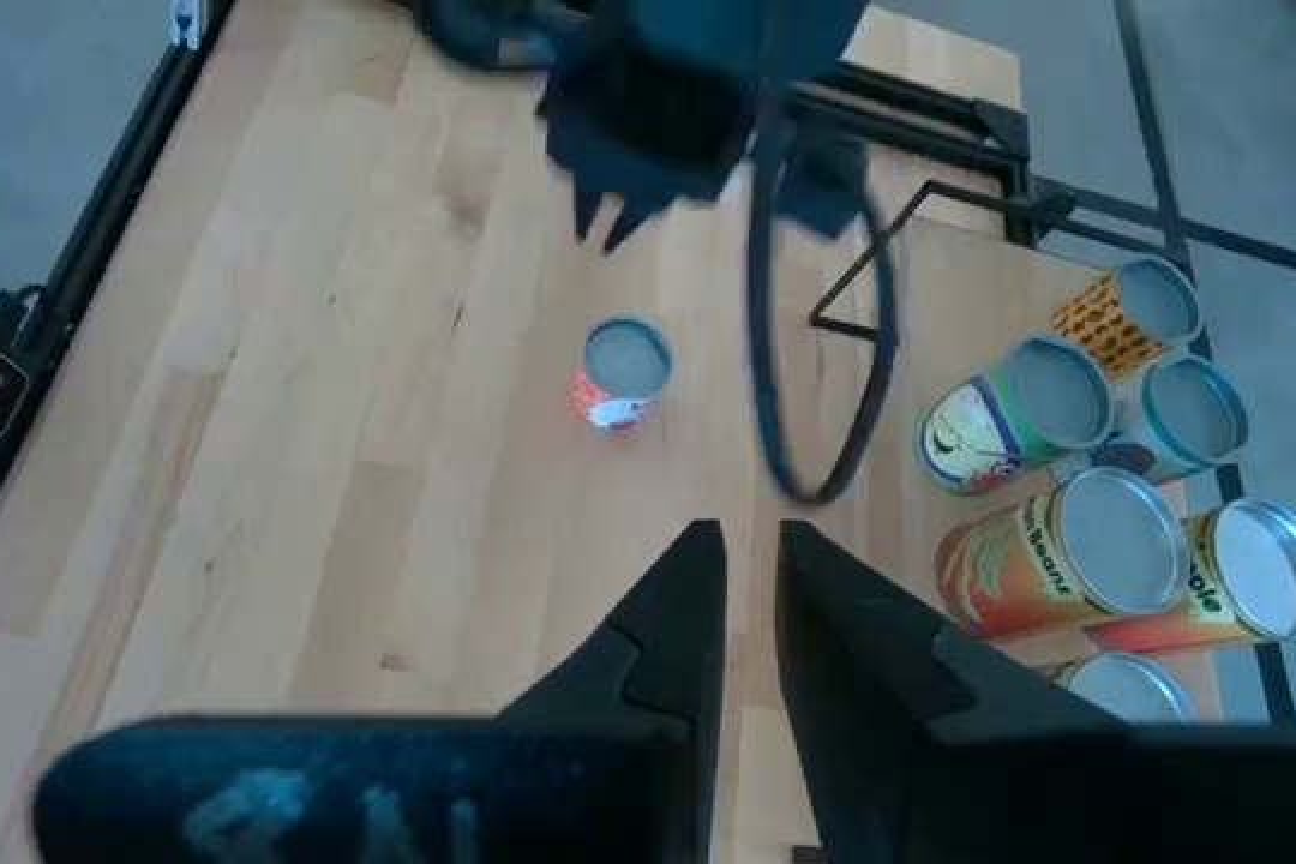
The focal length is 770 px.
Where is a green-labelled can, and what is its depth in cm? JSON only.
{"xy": [1028, 411], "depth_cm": 38.4}
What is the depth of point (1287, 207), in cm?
251.3
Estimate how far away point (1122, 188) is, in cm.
232.2
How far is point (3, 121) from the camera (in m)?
1.441
